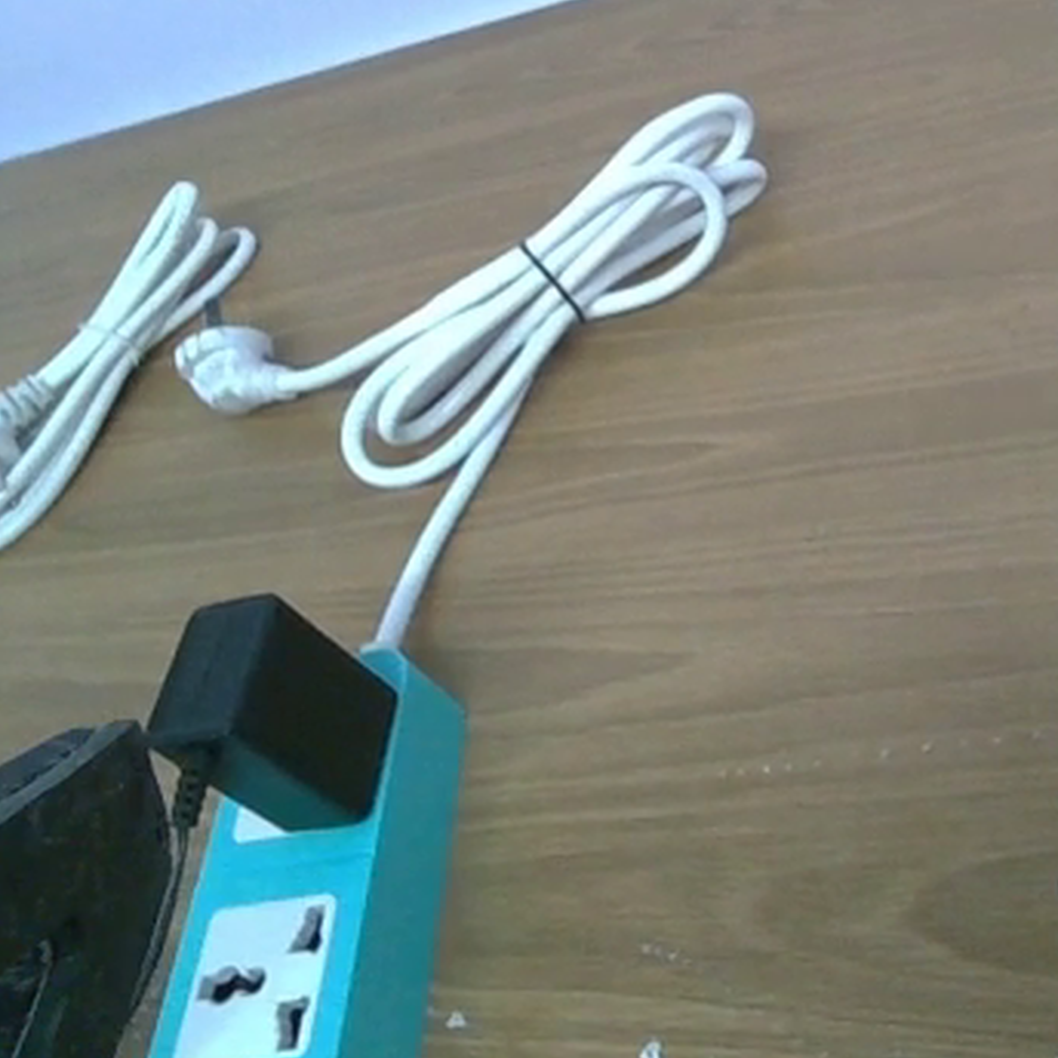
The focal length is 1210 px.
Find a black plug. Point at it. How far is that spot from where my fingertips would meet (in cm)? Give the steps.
Where the fingertips would meet: pixel (715, 797), depth ≈ 9.6 cm
Black plug: pixel (269, 708), depth ≈ 25.8 cm
Ahead = object depth - fingertip depth = 25.8 - 9.6 = 16.2 cm
Right of the fingertips ≈ -9.5 cm
Down from the fingertips ≈ 3.7 cm
Distance = √(ahead² + right² + down²) = √(16.2² + (-9.5)² + 3.7²) = 19.1 cm
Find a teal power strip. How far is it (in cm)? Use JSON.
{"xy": [296, 994], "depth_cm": 25.6}
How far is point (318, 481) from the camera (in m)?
0.415
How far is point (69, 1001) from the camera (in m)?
0.083
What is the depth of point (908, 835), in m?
0.265
